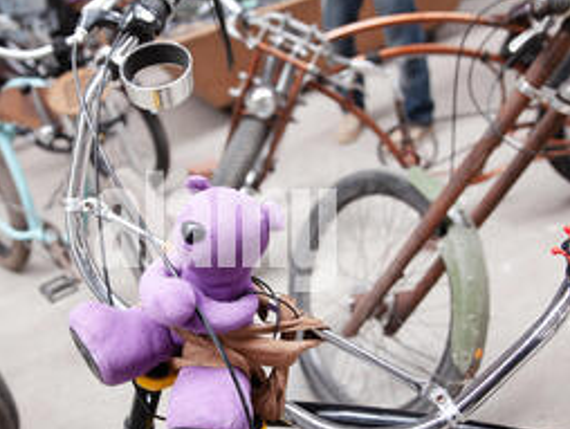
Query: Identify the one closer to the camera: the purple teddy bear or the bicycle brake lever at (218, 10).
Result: The purple teddy bear.
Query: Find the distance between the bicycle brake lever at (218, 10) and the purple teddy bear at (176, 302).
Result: 17.5 inches.
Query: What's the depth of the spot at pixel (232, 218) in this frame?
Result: 22.8 inches.
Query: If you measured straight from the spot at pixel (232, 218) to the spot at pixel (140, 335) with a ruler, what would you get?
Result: 5.2 inches.
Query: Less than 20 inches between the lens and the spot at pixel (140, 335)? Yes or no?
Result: No.
